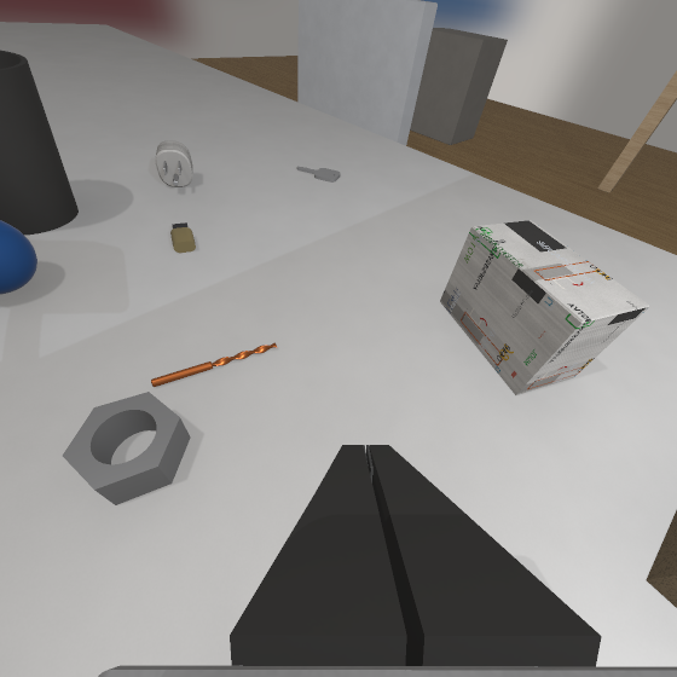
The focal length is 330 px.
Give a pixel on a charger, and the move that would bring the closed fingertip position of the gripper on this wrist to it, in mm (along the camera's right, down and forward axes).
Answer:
[172,161], offset (-171, -217, 201)

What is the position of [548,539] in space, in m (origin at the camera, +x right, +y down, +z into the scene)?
(0.094, 0.090, 0.147)

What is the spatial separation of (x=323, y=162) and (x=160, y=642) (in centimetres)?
45.3

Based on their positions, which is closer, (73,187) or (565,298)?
(565,298)

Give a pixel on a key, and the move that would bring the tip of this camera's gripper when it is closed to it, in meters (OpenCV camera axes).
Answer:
(322, 173), offset (-0.029, -0.240, 0.271)

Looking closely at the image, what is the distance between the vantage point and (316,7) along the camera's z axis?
4.545 ft

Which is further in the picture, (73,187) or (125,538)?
(73,187)

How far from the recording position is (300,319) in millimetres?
225

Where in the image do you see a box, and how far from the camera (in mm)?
[534,304], 174 mm

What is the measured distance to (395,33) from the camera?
1.21 metres

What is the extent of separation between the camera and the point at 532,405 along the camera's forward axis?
0.20 m

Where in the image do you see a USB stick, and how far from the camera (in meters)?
[183,238], 0.260 meters

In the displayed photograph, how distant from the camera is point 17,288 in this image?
0.21 m

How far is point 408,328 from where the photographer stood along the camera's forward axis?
0.23m

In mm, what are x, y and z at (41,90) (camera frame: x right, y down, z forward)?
(-462, -387, 511)

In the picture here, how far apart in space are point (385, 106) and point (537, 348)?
5.080 feet

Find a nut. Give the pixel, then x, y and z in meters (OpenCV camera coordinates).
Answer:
[114, 433], at (-0.103, 0.044, 0.151)

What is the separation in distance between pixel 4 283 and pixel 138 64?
758 mm

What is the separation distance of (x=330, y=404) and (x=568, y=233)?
33.7 cm

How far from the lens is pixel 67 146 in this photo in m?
0.38

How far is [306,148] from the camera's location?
1.476 feet

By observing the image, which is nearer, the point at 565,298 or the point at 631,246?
the point at 565,298
